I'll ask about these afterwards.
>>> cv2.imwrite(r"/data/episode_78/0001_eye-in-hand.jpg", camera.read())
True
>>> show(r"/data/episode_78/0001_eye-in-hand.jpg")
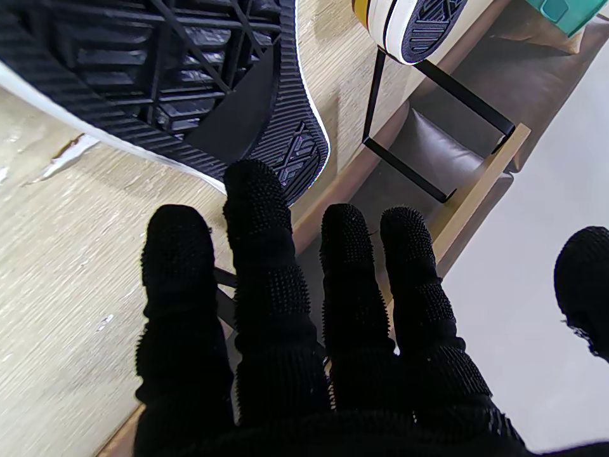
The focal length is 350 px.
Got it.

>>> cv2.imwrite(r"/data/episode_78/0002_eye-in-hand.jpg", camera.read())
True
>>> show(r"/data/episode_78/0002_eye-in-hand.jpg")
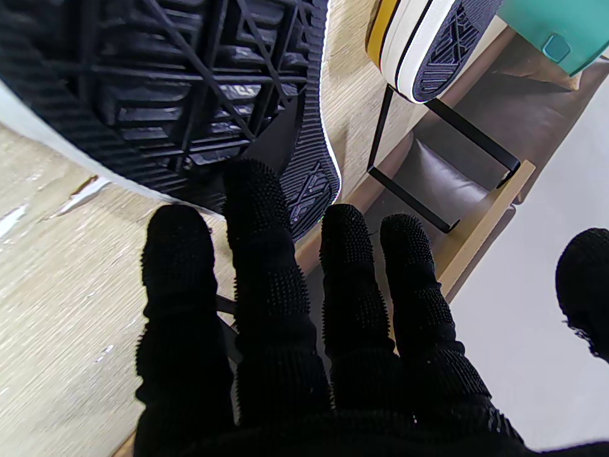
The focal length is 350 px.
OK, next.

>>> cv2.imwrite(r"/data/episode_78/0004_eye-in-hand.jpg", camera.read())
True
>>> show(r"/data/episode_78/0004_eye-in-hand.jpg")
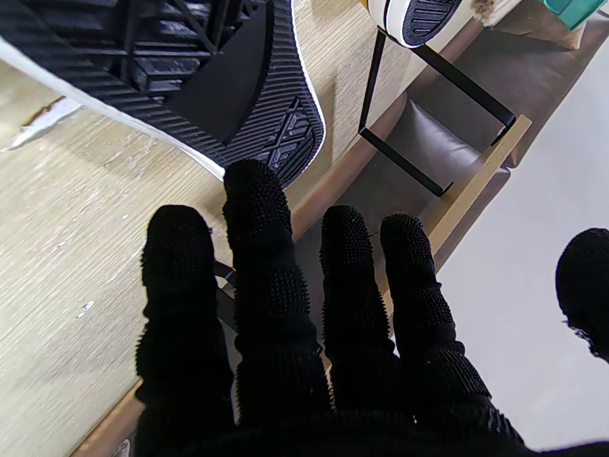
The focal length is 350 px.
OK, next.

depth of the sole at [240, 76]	11.8 cm
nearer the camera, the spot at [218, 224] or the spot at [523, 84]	The spot at [218, 224]
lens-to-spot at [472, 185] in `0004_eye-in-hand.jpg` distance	27.8 cm
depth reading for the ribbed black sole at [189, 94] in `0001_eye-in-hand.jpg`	10.4 cm
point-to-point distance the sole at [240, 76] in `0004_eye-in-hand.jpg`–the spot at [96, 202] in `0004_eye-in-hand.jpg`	12.1 cm
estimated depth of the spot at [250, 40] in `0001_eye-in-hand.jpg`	10.7 cm
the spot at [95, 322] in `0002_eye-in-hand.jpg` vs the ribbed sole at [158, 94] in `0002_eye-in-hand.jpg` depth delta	14.7 cm
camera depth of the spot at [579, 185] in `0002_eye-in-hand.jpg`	51.3 cm
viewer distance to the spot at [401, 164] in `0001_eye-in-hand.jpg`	49.3 cm
